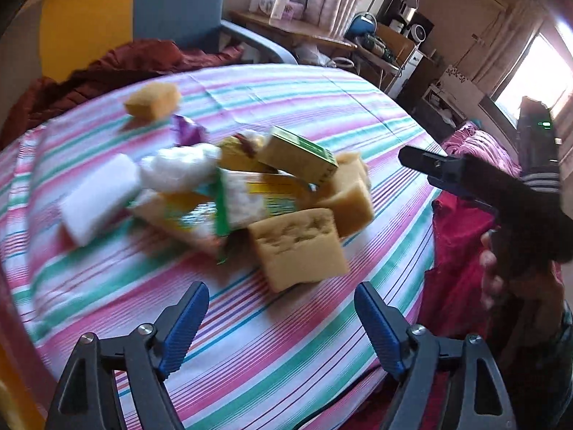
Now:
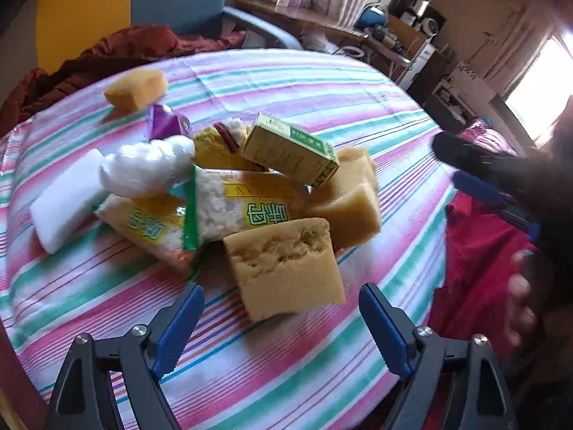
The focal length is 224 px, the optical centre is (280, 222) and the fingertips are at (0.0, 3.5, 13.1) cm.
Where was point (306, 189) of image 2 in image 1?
[310, 188]
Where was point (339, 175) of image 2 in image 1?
[337, 175]
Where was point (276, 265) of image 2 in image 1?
[294, 244]
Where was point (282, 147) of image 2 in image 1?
[292, 153]
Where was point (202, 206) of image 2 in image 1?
[230, 200]
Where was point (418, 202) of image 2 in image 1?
[408, 199]
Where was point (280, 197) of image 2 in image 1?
[291, 193]
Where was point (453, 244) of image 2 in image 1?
[440, 234]
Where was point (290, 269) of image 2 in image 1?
[305, 247]
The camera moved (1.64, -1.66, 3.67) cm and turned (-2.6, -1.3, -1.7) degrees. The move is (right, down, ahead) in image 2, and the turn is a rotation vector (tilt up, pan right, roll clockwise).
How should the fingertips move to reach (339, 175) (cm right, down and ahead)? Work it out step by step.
In image 1: (337, 175)
Lens distortion: small
With the camera's turn undone = (337, 175) rotated by (2.6, 1.3, 1.7) degrees = (345, 166)
Disparity in y = 166 - 175 = -9 px, too small to triangulate
Estimated depth ≈ 17.7 cm
Right of the camera ≈ 4.8 cm
Down from the camera ≈ -3.8 cm
Offset = (right, down, depth) - fingertips = (4.8, -3.8, 17.7) - (0.0, 3.5, 13.1) = (4.8, -7.3, 4.6) cm
If I closed now, would that point be between the fingertips? no
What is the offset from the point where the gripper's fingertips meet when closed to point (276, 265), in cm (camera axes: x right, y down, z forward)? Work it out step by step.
In image 1: (294, 244)
Lens distortion: small
With the camera's turn undone = (294, 244) rotated by (2.6, 1.3, 1.7) degrees = (299, 234)
Disparity in y = 234 - 265 = -31 px
Pixels from centre = 234 - 222 = 12 px
Depth = (focal length · move down - pixels from centre · move ahead) / disparity = (224 · (-1.66) - 12 · 3.67) / (-31) = (-371.84 - 44.04) / (-31) = -415.88 / (-31) = 13.4 cm
Right of the camera = (x - centre x) · depth / focal length = (276 - 280) · 13.4 / 224 = -0.2 cm
Down from the camera = (y - centre y) · depth / focal length = (265 - 222) · 13.4 / 224 = 2.6 cm
Offset = (right, down, depth) - fingertips = (-0.2, 2.6, 13.4) - (0.0, 3.5, 13.1) = (-0.2, -0.9, 0.3) cm
If I closed now, would that point be between the fingertips? maybe
